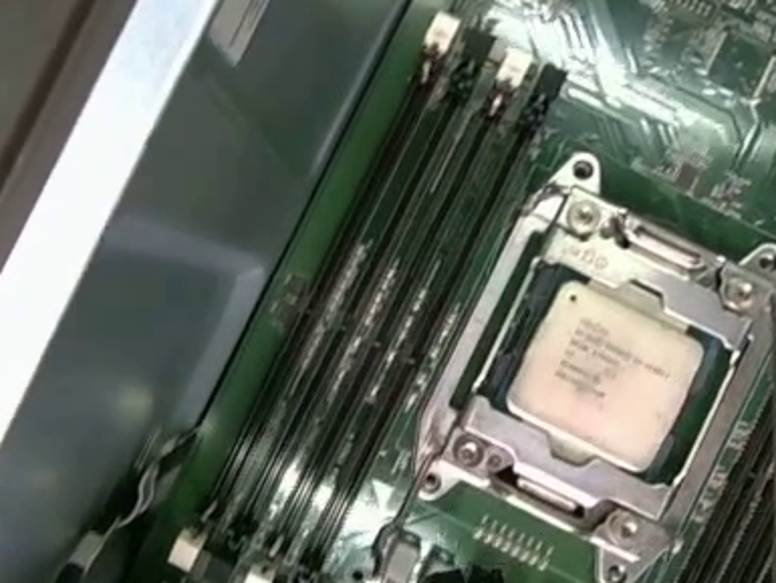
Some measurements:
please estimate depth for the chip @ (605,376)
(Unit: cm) 20.8 cm.
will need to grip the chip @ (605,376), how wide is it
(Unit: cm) 4.2 cm.
